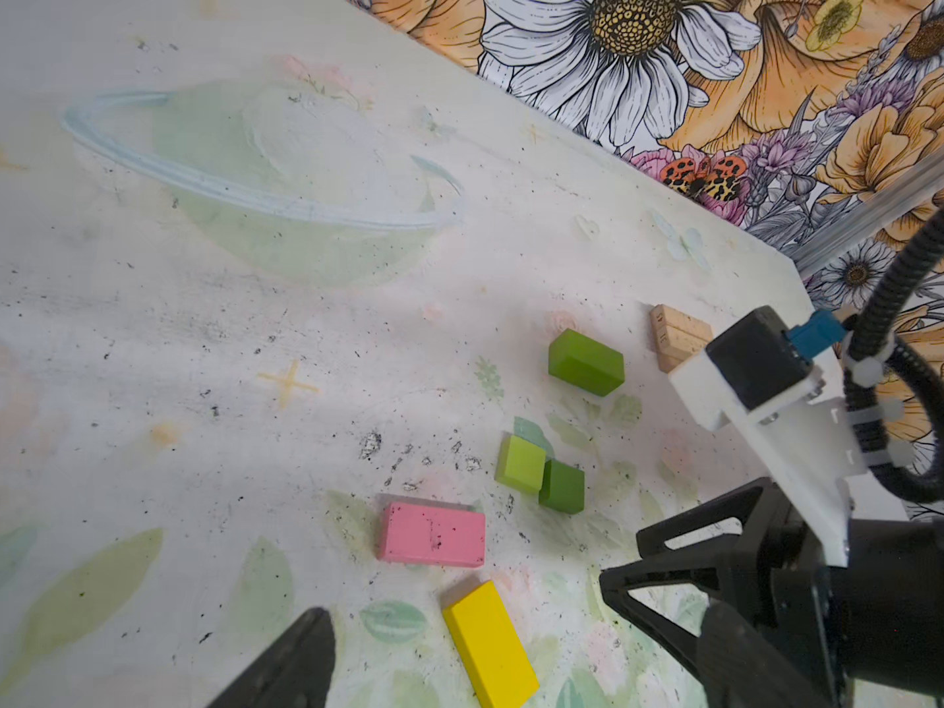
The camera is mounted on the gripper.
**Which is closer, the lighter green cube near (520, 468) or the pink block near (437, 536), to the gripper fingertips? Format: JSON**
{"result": "pink block"}

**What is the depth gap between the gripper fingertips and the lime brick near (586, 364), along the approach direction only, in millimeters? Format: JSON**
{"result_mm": 272}

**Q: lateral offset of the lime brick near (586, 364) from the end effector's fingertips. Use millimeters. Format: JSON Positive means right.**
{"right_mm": 58}

